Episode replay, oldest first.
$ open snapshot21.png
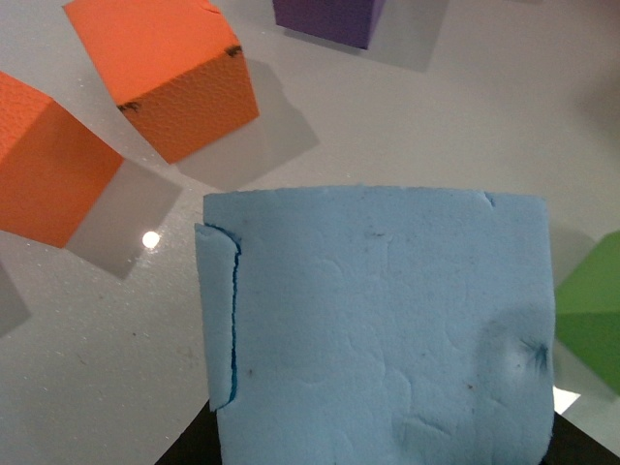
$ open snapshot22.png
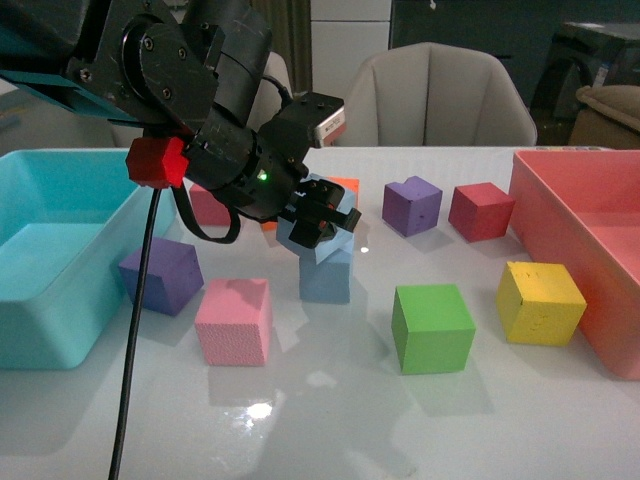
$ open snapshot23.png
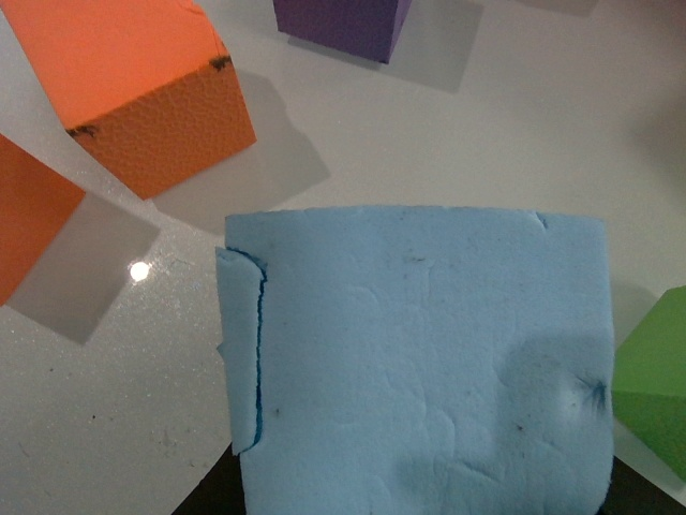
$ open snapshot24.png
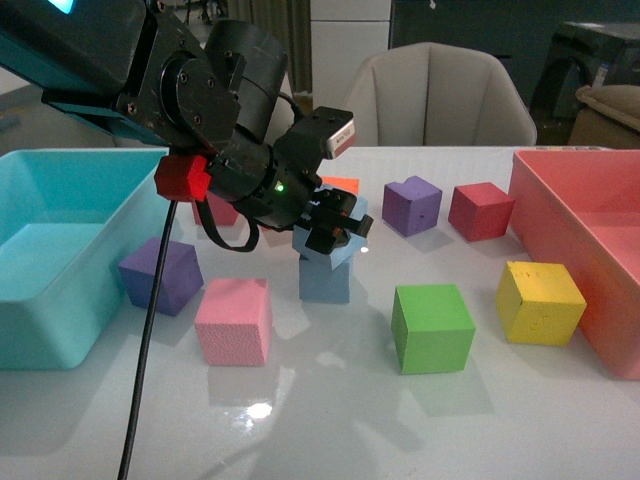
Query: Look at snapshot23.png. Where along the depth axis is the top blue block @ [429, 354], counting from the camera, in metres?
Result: Maybe 0.062m.
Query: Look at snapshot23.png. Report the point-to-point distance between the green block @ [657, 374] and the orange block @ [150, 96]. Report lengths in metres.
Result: Roughly 0.199m in a straight line.
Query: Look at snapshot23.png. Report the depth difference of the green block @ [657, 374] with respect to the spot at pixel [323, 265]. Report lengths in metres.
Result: Close to 0.085m.
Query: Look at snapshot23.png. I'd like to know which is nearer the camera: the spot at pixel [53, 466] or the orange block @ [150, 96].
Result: It looks like the orange block @ [150, 96] is nearer.
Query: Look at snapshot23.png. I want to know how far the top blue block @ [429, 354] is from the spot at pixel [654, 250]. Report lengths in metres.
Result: My estimate is 0.194m.
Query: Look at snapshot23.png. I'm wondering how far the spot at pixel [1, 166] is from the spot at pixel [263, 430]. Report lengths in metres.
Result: Best guess: 0.151m.
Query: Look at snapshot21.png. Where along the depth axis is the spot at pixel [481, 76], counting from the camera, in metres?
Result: The depth is 0.233m.
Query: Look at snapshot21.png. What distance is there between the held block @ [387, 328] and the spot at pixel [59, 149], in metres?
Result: My estimate is 0.178m.
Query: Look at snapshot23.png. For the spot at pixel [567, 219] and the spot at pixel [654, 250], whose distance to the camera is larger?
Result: I think the spot at pixel [654, 250].
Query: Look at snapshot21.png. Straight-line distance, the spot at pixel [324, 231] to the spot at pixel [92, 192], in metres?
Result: Estimated: 0.192m.
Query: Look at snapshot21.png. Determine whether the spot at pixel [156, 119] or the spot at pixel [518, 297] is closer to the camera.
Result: the spot at pixel [518, 297]
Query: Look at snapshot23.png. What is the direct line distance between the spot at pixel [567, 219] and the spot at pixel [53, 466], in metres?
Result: ~0.204m
